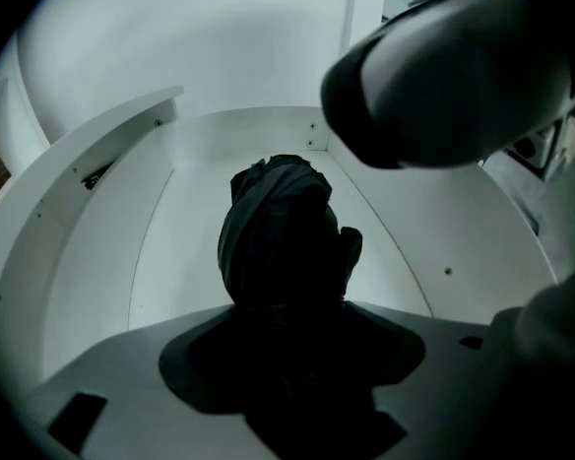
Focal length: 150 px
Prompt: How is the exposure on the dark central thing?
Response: It is so underexposed that much of it looks nearly black, with little detail visible.

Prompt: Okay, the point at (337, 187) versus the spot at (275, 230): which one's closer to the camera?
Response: The spot at (275, 230)

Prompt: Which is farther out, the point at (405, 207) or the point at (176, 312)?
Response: The point at (405, 207)

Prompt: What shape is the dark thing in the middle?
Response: It is a rounded, lumpy bundle with an uneven outline.

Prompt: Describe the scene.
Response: A wide-angle view looks into a white, open-topped compartment with screws or small holes in its sides. A dark, wrinkled bundle is in the center, in front of the compartment's empty-looking floor. Parts of what looks like a gripper show at the bottom and right.

